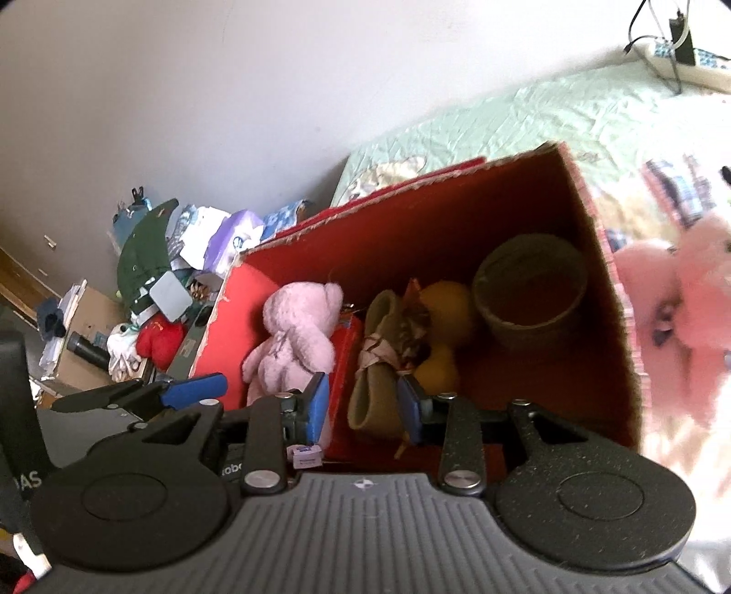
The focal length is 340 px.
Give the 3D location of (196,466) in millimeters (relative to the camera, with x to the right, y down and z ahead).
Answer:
(-33, 33, 56)

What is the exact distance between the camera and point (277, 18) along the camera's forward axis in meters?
0.405

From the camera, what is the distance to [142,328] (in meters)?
0.649

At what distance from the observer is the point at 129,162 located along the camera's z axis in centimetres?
69.1

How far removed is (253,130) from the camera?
609 millimetres

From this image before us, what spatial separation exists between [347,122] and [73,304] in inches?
40.73

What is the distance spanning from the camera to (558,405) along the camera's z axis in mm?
193

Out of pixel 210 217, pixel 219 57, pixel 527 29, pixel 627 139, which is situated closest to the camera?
pixel 627 139

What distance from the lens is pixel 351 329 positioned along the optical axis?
0.985ft

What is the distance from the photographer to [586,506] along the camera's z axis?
1.65 inches

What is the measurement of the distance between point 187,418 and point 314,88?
603mm

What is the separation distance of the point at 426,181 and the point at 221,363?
22.1 cm

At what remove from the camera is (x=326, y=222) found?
0.257m

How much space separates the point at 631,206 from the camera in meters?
0.241

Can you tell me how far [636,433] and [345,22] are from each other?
594 mm

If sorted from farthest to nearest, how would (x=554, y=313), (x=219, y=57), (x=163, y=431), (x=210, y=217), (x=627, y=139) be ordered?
(x=210, y=217) → (x=219, y=57) → (x=627, y=139) → (x=554, y=313) → (x=163, y=431)

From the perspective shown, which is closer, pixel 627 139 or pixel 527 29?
pixel 627 139

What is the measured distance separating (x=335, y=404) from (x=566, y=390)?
17.2 cm

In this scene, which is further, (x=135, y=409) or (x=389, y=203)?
(x=389, y=203)

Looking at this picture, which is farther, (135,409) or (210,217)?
(210,217)

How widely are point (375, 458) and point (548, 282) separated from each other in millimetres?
189

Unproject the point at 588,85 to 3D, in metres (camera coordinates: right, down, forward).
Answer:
(0.335, -0.321, 0.356)

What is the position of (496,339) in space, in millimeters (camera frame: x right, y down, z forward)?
(100, 31, 248)
